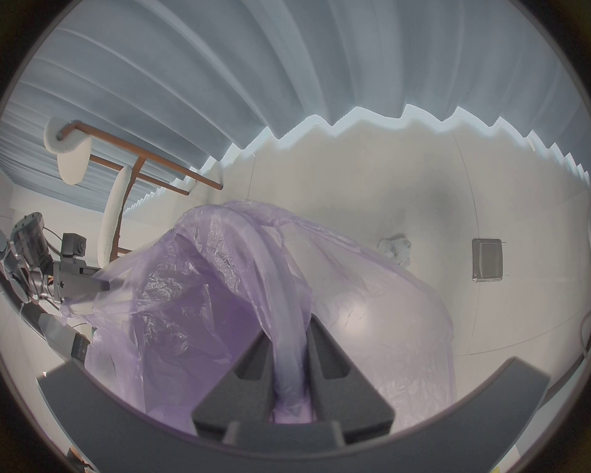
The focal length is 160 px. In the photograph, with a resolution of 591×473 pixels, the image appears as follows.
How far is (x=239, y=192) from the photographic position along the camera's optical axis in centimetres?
67.2

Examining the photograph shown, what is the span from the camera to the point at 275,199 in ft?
1.914

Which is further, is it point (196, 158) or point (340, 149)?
point (196, 158)

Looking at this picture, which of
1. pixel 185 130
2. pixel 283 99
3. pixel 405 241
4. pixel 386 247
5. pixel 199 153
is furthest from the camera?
pixel 199 153

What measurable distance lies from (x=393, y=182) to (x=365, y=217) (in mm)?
141

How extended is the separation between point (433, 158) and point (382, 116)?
24.6 cm

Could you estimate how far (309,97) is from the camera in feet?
1.489

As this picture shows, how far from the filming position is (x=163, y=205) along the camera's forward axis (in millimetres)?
1039

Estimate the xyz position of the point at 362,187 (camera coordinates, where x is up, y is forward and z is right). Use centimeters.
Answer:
(14.9, 45.8, 20.6)

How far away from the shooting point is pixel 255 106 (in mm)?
429

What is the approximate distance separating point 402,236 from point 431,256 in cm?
9.8

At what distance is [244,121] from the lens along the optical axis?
21.99 inches

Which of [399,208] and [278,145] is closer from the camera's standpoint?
[399,208]

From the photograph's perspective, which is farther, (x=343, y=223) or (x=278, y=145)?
(x=278, y=145)

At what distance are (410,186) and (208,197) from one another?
0.886m

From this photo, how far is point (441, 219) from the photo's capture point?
1.135 feet

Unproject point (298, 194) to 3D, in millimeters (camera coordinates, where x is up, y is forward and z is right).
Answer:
(146, 546, 11)

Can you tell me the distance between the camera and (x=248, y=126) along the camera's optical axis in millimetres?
588

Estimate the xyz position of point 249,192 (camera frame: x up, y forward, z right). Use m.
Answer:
(0.186, 0.646, -0.195)

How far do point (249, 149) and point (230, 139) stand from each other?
0.121 metres

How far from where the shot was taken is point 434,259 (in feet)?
1.119

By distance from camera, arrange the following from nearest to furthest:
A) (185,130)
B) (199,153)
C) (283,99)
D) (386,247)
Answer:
(386,247)
(283,99)
(185,130)
(199,153)

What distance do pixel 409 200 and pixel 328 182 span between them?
0.260m
